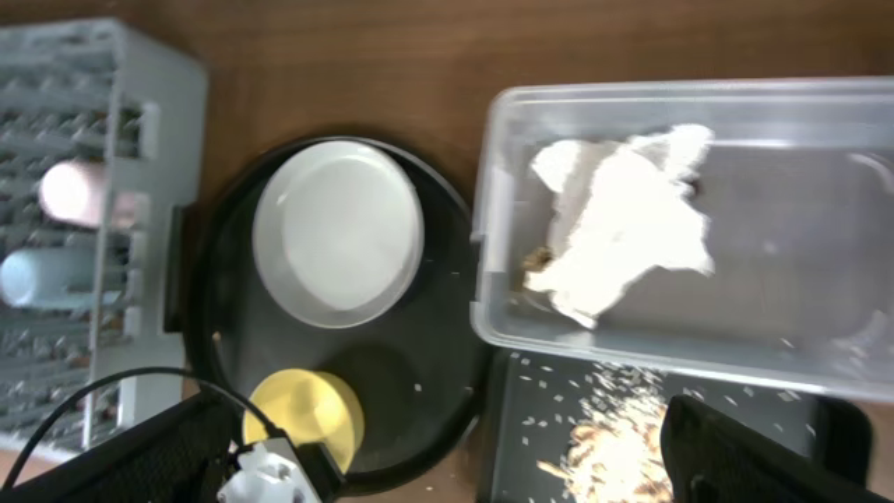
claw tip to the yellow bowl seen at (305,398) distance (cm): 41.5
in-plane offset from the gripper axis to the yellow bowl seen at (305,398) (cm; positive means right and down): (-14.4, 26.2)
